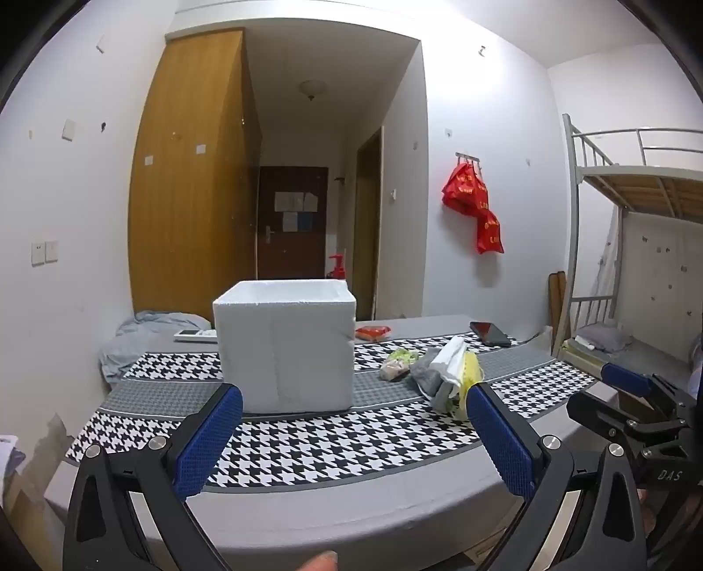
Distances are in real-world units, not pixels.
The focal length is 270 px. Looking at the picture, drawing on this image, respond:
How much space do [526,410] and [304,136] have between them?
4348 millimetres

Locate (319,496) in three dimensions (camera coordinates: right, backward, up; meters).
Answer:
(-0.034, -0.219, -0.188)

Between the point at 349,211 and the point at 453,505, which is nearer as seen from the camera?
the point at 453,505

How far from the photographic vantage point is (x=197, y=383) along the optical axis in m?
0.40

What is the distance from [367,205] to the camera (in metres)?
2.91

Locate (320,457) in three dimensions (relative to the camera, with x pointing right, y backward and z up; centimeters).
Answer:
(-3.8, -27.6, -17.4)

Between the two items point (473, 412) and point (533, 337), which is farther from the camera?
point (533, 337)

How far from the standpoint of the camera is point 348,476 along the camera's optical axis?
0.25 metres

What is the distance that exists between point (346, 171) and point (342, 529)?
383.6cm

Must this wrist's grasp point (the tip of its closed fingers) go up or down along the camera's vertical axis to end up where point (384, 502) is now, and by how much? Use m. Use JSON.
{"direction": "down", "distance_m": 0.157}

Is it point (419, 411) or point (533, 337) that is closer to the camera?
point (419, 411)

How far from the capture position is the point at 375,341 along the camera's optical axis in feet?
2.08

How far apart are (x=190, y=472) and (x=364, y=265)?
121.88 inches

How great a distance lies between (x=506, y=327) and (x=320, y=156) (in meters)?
3.48

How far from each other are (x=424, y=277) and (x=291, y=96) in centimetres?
247.4

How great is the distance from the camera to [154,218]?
1.22m

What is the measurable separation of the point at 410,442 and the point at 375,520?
12.5cm

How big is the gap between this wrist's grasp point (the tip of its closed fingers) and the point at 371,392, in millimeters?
307

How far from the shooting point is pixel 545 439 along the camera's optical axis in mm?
63

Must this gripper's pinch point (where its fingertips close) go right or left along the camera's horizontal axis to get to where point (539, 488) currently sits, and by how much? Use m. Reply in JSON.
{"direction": "right", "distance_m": 0.049}

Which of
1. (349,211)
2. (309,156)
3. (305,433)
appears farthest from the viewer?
(309,156)

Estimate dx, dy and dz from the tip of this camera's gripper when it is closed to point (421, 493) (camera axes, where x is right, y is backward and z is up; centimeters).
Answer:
(7.0, -9.1, -15.6)

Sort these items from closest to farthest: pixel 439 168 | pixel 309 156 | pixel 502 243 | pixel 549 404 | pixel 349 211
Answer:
1. pixel 549 404
2. pixel 439 168
3. pixel 502 243
4. pixel 349 211
5. pixel 309 156

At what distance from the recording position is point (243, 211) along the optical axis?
8.124ft

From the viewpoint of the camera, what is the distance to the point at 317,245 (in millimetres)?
4034

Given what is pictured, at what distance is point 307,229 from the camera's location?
393.7 cm

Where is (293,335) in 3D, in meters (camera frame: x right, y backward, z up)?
(-0.073, -0.324, -0.036)
